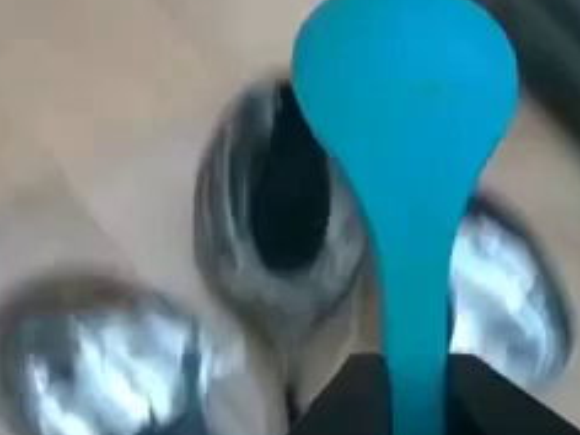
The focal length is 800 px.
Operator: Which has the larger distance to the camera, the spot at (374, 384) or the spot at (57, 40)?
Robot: the spot at (57, 40)
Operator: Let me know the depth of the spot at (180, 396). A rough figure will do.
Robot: 15 cm
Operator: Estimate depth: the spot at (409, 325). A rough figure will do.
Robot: 10 cm
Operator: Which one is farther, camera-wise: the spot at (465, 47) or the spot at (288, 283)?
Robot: the spot at (288, 283)
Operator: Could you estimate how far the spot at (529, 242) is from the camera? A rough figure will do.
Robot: 18 cm
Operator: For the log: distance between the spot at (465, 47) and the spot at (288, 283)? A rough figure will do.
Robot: 7 cm
